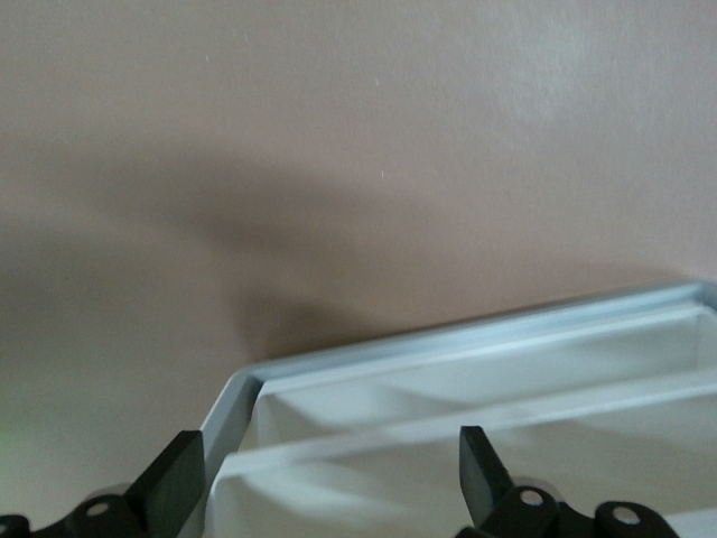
Question: Need depth of the point at (x=119, y=181) from the camera. Answer in a sentence.
Answer: I'd say 241 mm.

Question: From the camera, how far is the point at (x=276, y=401)? Answer in a sentence.
Answer: I'd say 251 mm.

Question: The white drawer lips at pixel (x=471, y=387) closer than 500 mm to the lens? Answer yes or no.
Answer: Yes

Question: I want to know how far the point at (x=281, y=295) is from the camera. Answer in a sentence.
Answer: It's roughly 261 mm from the lens.

Question: At what distance from the camera does the point at (x=214, y=98) appear? Tell me briefly.
Answer: Looks like 224 mm.

Question: Tell me the distance between the camera and the point at (x=188, y=229). Answer in a sentence.
Answer: I'd estimate 249 mm.

Question: Depth to the point at (x=286, y=263), please. Tell me briefly.
Answer: Somewhere near 253 mm.

Question: What distance separates the point at (x=433, y=374) from the camera? Answer in a sentence.
Answer: The point at (x=433, y=374) sits about 237 mm away.

